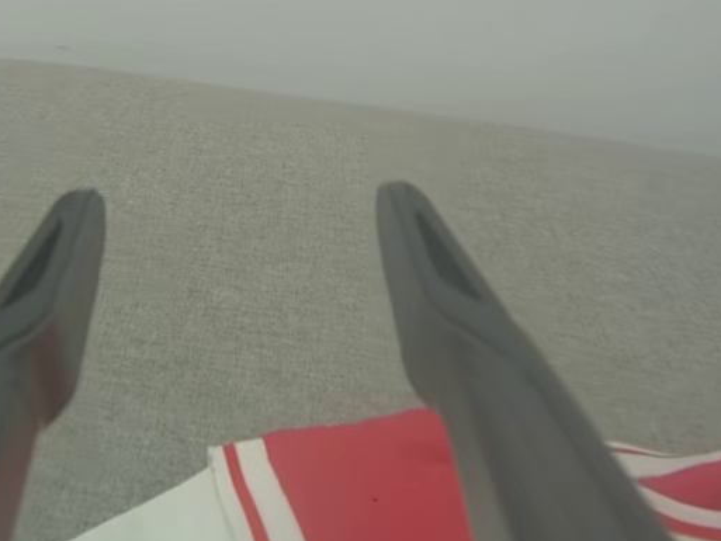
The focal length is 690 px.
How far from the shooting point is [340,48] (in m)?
0.57

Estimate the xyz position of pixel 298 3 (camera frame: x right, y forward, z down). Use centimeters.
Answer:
(-5.0, 54.2, -21.9)

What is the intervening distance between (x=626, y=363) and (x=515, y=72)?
0.36 meters

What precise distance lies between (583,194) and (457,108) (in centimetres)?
24.6

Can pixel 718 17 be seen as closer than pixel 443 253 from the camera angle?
No

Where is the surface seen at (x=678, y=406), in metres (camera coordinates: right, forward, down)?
(0.112, 0.269, 0.047)

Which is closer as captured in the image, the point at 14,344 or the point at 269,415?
the point at 14,344

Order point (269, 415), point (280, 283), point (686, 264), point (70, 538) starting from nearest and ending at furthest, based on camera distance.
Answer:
point (70, 538) < point (269, 415) < point (280, 283) < point (686, 264)

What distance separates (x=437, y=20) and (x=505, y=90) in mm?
87

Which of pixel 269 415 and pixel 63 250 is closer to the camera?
pixel 63 250

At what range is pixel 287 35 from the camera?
560mm

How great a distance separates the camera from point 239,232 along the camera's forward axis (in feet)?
0.99

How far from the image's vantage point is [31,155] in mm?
321

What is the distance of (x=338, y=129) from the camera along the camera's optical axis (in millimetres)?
389

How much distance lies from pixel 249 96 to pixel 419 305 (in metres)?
0.35

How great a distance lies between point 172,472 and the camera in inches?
8.48

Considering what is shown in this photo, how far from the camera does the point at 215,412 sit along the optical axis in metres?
0.23

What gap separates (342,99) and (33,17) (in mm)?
283

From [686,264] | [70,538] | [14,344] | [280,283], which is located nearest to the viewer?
[14,344]

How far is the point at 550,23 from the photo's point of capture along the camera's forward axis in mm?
551

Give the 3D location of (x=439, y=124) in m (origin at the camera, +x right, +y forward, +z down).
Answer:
(0.047, 0.418, -0.089)

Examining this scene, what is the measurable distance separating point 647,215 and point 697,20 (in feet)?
0.91

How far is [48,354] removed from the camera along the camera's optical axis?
0.254ft
